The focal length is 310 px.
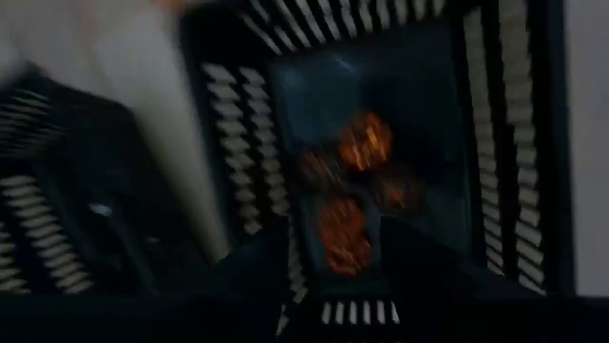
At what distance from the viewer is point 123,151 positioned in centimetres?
15.1

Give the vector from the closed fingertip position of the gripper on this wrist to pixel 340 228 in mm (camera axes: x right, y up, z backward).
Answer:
(6, -8, -41)

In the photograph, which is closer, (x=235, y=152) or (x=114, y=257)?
(x=235, y=152)

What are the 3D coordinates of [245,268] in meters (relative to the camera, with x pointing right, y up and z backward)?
(-0.013, -0.021, -0.067)

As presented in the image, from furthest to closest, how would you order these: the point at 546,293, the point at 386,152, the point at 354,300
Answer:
the point at 354,300, the point at 386,152, the point at 546,293

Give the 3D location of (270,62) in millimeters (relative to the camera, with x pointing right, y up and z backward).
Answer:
(-16, 51, -145)

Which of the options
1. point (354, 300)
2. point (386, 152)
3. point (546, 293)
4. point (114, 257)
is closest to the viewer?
point (546, 293)

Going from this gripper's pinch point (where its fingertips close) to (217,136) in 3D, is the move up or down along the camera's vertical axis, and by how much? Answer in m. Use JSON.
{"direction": "up", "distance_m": 0.031}

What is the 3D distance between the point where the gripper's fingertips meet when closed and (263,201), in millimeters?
37

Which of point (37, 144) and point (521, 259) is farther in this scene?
point (37, 144)

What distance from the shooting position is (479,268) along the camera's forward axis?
0.068 meters

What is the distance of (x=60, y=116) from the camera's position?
0.412 feet

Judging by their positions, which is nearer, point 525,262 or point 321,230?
point 525,262

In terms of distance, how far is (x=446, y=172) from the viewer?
141mm

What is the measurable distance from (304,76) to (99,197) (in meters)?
0.145

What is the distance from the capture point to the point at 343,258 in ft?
0.509

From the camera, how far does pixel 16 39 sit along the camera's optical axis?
18.3 cm

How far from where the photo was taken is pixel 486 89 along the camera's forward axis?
114 mm

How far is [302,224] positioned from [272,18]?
95 millimetres

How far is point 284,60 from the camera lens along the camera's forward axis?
145 mm

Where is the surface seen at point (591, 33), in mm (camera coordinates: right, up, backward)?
(112, 54, -121)

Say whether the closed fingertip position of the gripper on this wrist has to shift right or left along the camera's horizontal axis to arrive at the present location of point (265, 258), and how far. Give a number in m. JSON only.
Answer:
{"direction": "left", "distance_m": 0.020}

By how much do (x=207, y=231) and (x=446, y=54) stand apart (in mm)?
152

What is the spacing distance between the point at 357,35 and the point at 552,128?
82 millimetres

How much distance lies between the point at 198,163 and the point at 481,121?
139mm

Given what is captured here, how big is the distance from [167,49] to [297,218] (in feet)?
0.365

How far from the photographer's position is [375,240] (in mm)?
153
